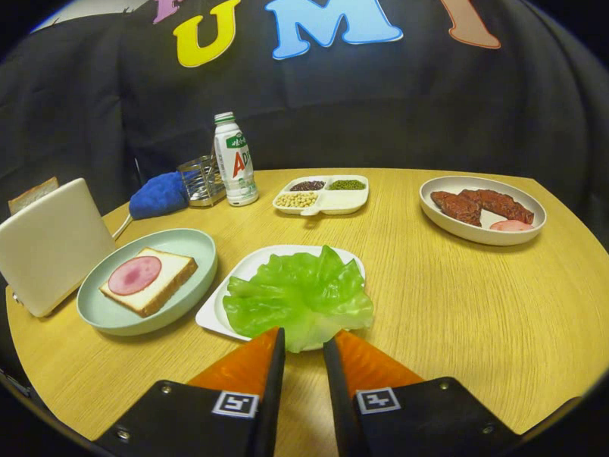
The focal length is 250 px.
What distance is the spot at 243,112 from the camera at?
approx. 64.8cm
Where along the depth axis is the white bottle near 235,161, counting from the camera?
approx. 43.0cm
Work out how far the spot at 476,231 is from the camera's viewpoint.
approx. 24.3cm
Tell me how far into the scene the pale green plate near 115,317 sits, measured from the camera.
approx. 20.5cm
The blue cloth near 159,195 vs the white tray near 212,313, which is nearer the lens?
the white tray
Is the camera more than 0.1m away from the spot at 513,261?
yep
